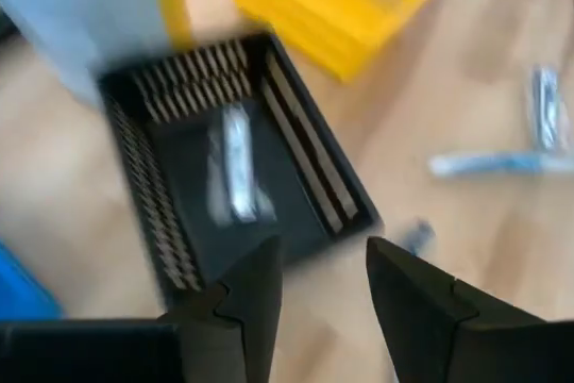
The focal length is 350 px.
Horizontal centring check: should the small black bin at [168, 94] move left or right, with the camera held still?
Right.
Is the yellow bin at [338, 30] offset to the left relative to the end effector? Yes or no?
No.
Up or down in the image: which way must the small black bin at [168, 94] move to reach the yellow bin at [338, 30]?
Up.
